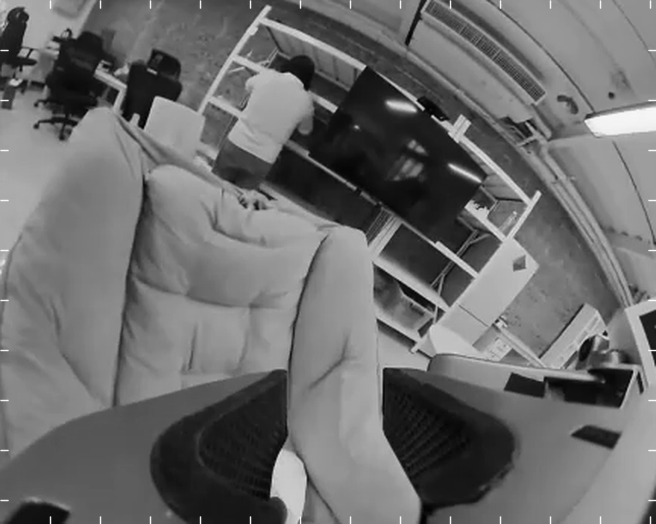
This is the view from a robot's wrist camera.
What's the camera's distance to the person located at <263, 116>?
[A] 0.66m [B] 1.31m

B

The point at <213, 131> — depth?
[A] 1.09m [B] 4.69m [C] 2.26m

C

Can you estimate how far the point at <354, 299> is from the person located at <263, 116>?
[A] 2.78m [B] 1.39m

B

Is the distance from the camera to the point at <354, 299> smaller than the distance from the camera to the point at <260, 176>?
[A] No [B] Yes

B

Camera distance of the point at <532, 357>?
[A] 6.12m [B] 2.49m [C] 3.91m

B

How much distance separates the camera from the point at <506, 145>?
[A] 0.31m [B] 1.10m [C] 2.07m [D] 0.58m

C

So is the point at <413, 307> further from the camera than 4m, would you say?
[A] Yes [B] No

B

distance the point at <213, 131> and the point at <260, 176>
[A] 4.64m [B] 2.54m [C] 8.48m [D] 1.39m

D

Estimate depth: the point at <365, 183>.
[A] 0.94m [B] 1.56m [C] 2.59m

B

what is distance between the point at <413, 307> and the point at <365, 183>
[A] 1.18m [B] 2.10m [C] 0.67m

A

